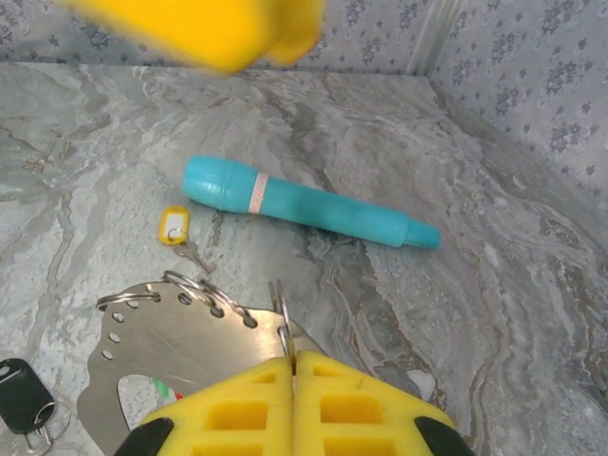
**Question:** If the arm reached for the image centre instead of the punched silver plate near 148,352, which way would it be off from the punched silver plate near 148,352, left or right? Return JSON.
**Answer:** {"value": "right"}

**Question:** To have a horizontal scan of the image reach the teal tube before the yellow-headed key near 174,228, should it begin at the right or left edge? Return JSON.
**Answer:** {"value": "right"}

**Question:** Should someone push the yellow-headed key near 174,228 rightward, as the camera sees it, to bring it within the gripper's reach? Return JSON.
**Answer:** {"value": "yes"}

